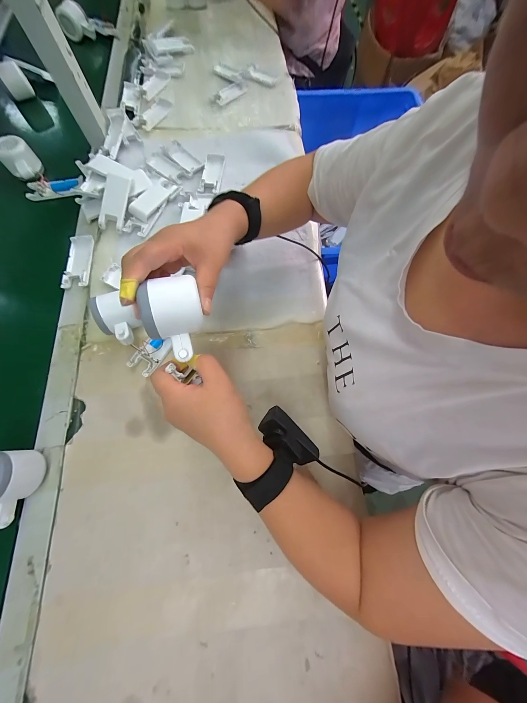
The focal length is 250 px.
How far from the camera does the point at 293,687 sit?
0.278 m

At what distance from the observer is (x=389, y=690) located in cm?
27.9

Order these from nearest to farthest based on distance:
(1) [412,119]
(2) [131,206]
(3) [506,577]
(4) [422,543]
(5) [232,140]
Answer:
(3) [506,577]
(4) [422,543]
(1) [412,119]
(2) [131,206]
(5) [232,140]

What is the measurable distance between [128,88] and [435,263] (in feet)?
2.486

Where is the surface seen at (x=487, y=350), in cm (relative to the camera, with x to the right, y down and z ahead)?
(14.3, 0.0, 16.2)

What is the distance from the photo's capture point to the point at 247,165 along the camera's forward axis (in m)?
0.519

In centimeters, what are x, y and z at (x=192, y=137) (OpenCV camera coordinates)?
(-15.5, -46.8, 55.5)

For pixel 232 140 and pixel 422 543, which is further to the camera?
pixel 232 140

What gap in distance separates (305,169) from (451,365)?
1.003 feet

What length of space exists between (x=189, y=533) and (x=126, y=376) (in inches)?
9.28

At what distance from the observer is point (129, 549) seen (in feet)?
1.043

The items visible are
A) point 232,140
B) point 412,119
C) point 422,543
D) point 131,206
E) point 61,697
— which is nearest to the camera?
point 422,543

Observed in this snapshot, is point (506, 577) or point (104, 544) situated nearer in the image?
point (506, 577)

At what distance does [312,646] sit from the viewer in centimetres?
29.1

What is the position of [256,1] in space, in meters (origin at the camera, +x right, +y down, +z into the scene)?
(-0.016, -0.823, 0.596)

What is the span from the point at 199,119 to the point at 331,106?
35.5 cm

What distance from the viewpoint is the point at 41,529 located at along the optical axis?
31.8 centimetres

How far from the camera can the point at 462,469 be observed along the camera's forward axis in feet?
0.570

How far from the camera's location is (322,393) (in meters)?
0.392

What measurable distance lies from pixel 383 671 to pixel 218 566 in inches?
8.44

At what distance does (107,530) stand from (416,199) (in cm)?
50.7

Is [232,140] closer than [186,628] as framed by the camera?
No

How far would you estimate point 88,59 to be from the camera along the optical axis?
25.50 inches
